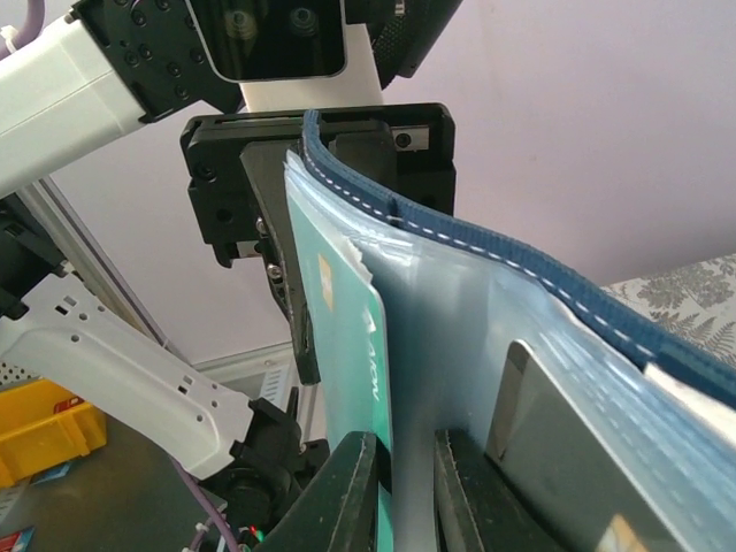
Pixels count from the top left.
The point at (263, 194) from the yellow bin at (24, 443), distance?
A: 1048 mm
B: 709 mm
B
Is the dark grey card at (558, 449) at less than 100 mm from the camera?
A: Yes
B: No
A
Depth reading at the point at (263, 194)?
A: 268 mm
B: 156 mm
B
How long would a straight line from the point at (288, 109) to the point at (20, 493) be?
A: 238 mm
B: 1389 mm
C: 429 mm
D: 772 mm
D
